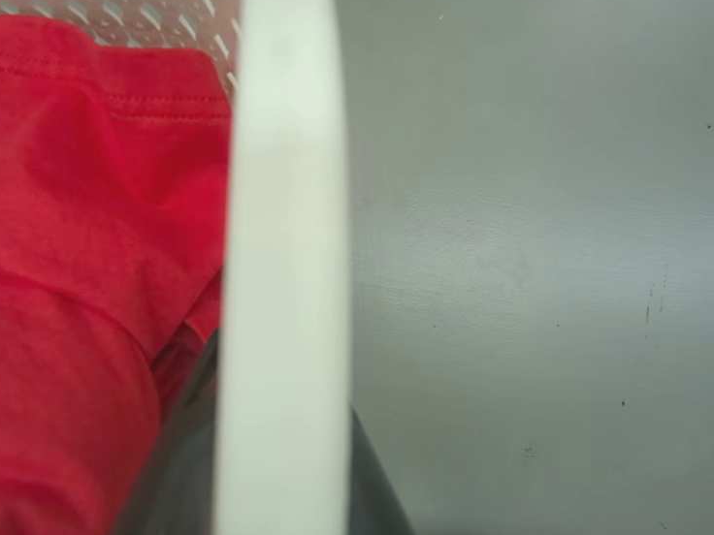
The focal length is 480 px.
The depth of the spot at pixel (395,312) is 34.3 cm.
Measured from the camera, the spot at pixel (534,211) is 34.9 cm away.
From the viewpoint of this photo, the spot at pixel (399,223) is 35.1 cm away.
